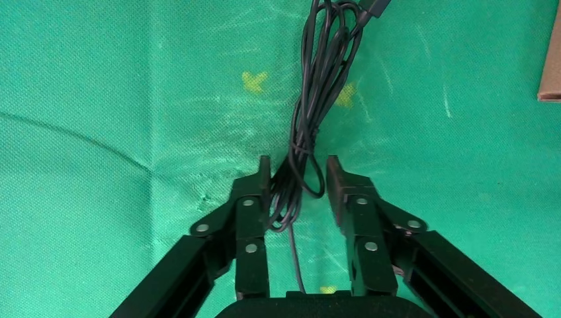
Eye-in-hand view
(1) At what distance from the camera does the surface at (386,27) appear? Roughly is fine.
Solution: Approx. 7 in.
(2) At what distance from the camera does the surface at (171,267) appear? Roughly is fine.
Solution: Approx. 3 in.
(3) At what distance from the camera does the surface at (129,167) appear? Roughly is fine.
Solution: Approx. 6 in.
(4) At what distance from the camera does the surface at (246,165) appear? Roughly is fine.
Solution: Approx. 7 in.
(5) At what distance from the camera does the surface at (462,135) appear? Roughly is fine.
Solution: Approx. 8 in.
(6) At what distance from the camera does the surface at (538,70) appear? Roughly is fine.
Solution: Approx. 8 in.
